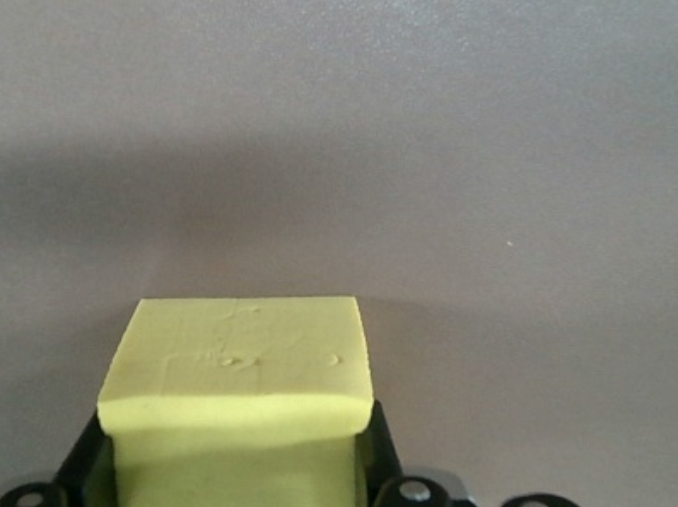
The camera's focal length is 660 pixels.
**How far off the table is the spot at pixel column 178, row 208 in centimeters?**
Its height is 0.0 centimeters.

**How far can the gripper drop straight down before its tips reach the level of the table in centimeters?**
The drop is 3.0 centimeters.

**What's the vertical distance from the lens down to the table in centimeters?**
The camera is at 18.0 centimeters.

